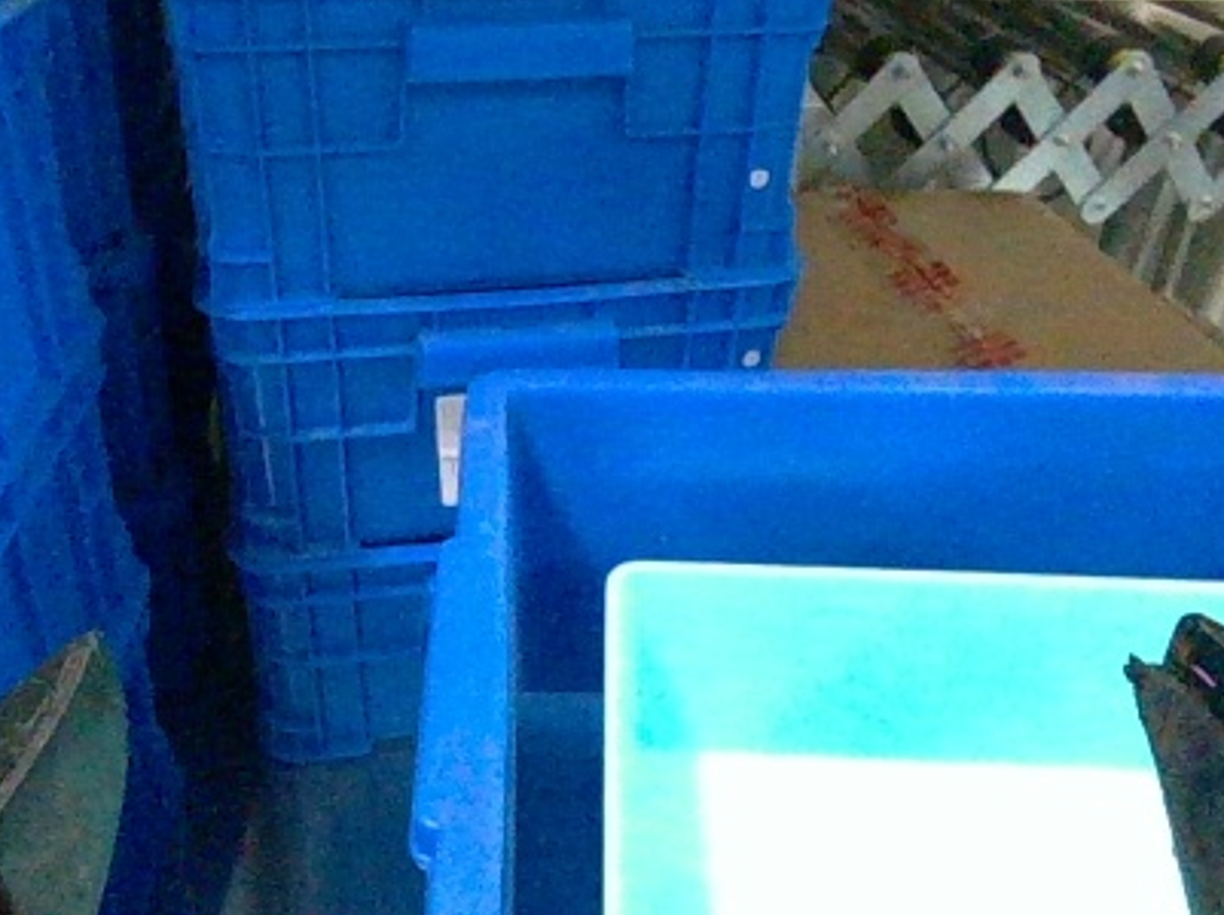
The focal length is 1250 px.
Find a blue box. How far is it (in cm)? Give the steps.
Location: (459, 132)
Endpoints: (183, 87), (805, 79)
Apparent size = sqrt((805 - 183)^2 + (87 - 79)^2) = 622 px
True size ≈ 29.6 cm
Depth = focal length * true size / apparent size = 1250 * 29.6 / 622 = 59.5 cm
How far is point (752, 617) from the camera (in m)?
0.498
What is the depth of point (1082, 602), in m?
0.487
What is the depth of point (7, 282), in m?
0.488
